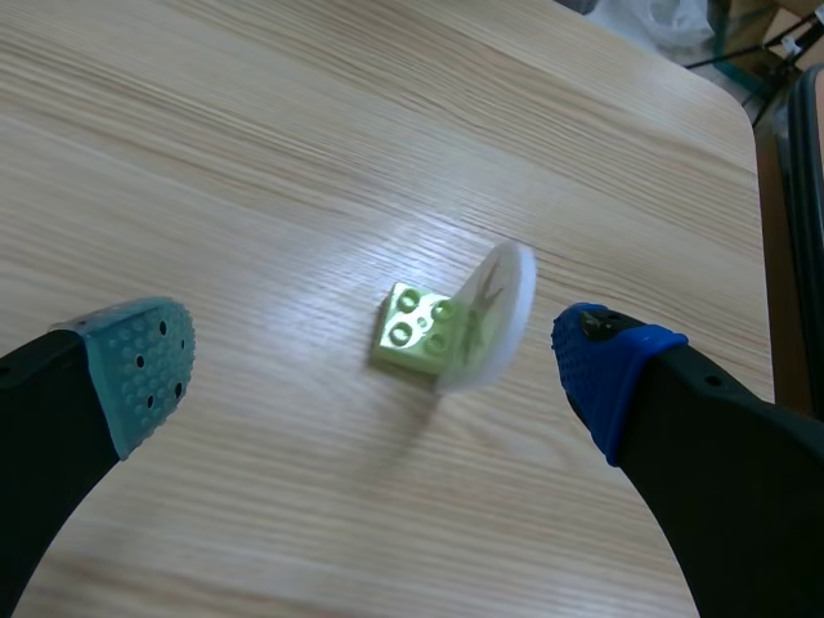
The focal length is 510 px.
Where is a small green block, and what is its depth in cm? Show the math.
Pixel: (419, 318)
Edge pixels: (406, 366), (427, 291)
Size in the image = √((427 − 406)² + (366 − 291)²) = 78 px
Physical size ≈ 3.5 cm
Depth = focal length × physical size / size in the image = 510 × 3.5 / 78 = 22.9 cm
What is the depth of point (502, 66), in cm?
33.1
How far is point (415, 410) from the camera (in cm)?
23.6
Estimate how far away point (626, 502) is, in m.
0.26
